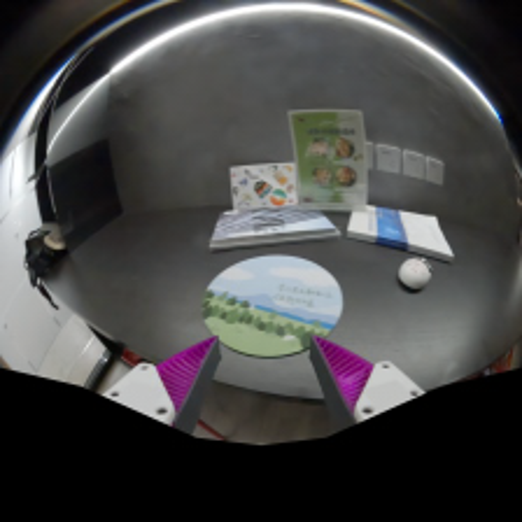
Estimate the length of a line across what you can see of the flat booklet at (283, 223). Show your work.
Physical size ≈ 31.0 cm
Edge pixels: (213, 231), (329, 219)
Size in pixels = √((329 − 213)² + (231 − 219)²) = 117 px
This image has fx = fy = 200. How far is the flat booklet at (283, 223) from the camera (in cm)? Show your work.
Distance from the camera = focal length × physical size / size in pixels = 200 × 31.0 / 117 = 53.0 cm
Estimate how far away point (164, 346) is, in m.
0.241
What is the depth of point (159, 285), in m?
0.362
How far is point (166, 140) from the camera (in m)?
0.651
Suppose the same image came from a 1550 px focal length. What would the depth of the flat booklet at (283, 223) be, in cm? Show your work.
Distance from the camera = focal length × physical size / size in pixels = 1550 × 31.0 / 117 = 410.7 cm
